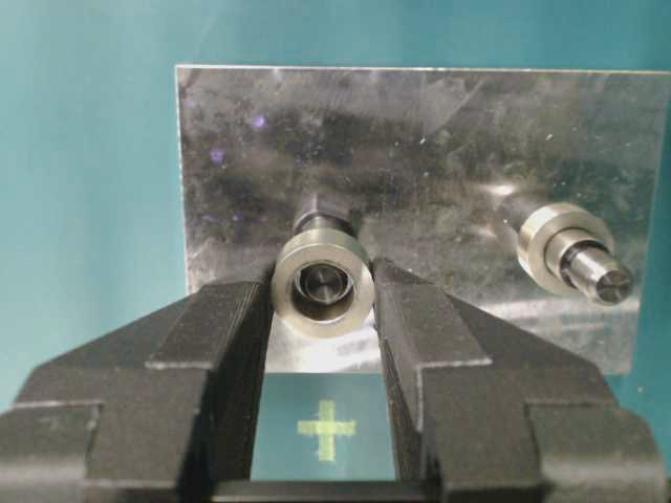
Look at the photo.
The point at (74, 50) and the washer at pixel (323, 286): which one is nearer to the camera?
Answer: washer at pixel (323, 286)
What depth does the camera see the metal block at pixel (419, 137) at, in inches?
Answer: 8.1
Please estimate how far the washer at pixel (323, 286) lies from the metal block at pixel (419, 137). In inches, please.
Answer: 2.7
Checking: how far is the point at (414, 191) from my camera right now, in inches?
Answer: 8.3
